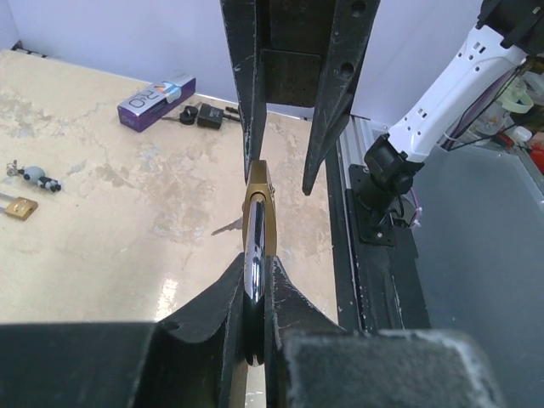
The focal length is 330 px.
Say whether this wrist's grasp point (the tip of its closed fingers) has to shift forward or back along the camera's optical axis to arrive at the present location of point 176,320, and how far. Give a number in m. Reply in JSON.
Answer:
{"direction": "back", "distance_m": 0.072}

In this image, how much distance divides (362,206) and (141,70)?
1.942ft

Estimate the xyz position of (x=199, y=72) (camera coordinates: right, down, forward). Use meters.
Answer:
(-0.181, -0.311, 0.765)

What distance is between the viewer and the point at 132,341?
0.108 ft

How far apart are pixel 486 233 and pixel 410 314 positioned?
0.994 feet

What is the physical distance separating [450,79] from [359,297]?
0.343 metres

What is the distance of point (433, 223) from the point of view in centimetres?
66.3

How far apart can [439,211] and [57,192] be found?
2.314 ft

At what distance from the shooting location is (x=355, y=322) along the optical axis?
0.494 meters

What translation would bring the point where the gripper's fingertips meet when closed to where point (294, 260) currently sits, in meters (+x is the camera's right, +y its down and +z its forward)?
(0.036, 0.062, 0.388)

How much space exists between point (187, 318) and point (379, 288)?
0.507 m

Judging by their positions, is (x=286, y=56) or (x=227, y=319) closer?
(x=227, y=319)

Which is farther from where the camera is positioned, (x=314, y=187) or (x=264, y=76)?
(x=314, y=187)

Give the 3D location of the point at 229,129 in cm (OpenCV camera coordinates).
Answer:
(-10.2, -16.2, 69.9)

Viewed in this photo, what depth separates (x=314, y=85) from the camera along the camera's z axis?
22.9 centimetres

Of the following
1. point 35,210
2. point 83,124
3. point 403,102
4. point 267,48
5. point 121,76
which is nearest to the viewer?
point 267,48

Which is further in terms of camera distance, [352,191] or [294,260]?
[352,191]

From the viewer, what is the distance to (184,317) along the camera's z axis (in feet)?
0.259

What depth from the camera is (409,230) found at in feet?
2.075

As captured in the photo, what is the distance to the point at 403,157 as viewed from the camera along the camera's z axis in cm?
52.1

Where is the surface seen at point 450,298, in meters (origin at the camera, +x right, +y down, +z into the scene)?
(0.291, 0.155, 0.555)

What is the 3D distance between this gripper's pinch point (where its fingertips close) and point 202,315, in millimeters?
69

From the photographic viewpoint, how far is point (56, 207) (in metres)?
0.487

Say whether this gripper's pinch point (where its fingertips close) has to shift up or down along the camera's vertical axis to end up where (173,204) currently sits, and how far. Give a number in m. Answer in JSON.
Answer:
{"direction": "up", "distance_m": 0.028}

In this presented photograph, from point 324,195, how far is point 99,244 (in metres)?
0.397

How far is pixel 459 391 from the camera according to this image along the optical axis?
0.031 m

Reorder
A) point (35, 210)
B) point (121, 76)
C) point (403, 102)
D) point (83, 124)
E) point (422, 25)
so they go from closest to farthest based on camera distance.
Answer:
point (35, 210), point (83, 124), point (422, 25), point (121, 76), point (403, 102)
